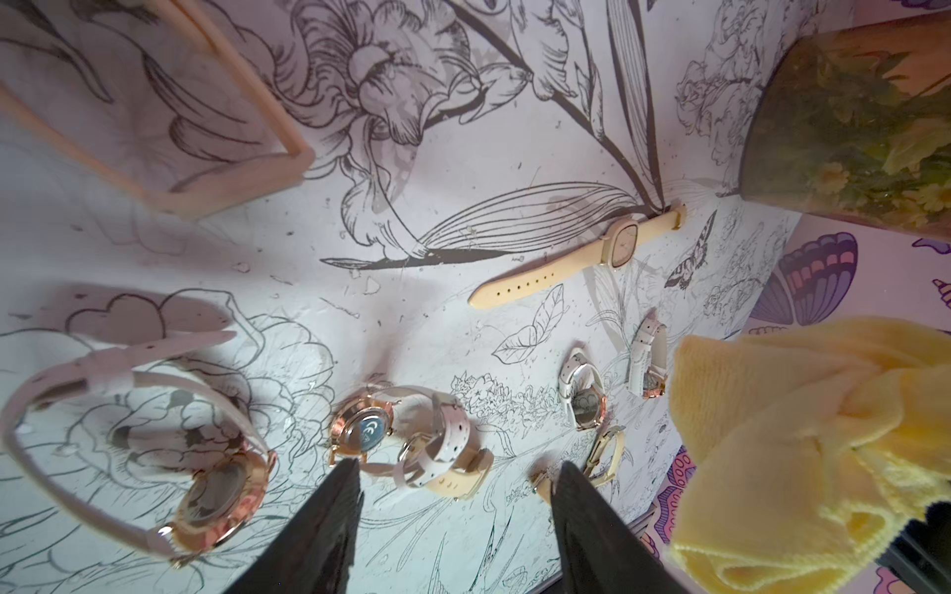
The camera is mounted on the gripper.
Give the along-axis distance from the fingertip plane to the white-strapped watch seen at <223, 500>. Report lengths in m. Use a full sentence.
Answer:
The gripper's remaining advance to be level with the white-strapped watch seen at <223, 500> is 0.010 m.
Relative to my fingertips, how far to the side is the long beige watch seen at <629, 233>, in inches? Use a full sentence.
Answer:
Measured left/right from the fingertips, the long beige watch seen at <629, 233> sits 4.8 in right.
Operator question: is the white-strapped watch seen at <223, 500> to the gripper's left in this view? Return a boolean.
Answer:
true
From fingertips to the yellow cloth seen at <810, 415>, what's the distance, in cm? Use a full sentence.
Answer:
From the fingertips, the distance to the yellow cloth seen at <810, 415> comes to 12.9 cm.
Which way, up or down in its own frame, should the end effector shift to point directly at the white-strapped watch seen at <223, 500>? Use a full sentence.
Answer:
To aim directly at the white-strapped watch seen at <223, 500>, the end effector must shift, in its own frame, down.
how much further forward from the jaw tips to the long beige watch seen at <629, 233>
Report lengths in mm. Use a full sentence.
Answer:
To be level with the long beige watch seen at <629, 233>, the gripper must still advance 169 mm.
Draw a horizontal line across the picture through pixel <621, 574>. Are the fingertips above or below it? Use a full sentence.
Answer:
The fingertips appear above pixel <621, 574> in the picture.
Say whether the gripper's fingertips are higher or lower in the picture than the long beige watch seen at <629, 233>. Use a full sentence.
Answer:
In the picture, the gripper's fingertips appear lower than the long beige watch seen at <629, 233>.
